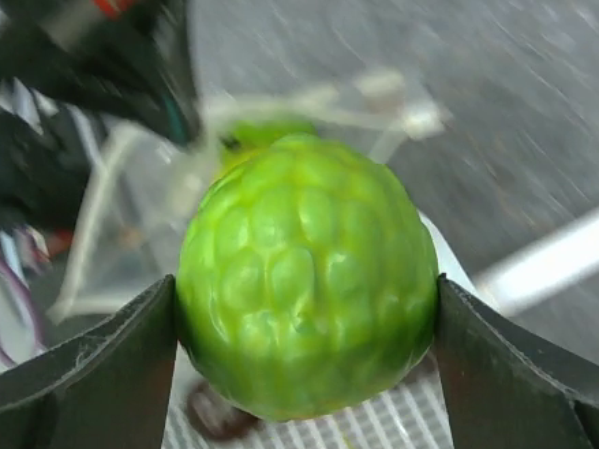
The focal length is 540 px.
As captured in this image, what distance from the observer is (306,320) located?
11.6cm

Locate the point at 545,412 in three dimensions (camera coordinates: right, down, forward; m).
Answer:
(0.036, 0.028, 0.077)

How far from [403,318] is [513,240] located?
1.045 feet

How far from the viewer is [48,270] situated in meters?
0.53

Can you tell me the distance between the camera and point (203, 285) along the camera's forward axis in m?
0.13

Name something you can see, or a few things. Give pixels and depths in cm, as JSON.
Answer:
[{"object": "round bumpy green fruit", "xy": [307, 273], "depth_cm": 11.7}]

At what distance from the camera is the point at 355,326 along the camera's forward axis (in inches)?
4.67

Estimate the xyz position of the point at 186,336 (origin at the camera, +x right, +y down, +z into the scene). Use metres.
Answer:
(-0.028, 0.028, 0.134)

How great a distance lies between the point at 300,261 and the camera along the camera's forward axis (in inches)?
4.61

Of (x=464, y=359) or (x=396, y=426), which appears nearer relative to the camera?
(x=464, y=359)

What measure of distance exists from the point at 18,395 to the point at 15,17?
0.14 meters

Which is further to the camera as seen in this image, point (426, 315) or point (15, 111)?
point (15, 111)

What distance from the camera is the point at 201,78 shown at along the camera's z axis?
51.6 centimetres

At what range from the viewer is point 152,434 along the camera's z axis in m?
0.12

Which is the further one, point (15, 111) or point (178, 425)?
point (15, 111)

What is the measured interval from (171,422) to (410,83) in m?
0.34

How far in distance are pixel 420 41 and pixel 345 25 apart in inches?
2.80

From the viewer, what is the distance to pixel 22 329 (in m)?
0.52
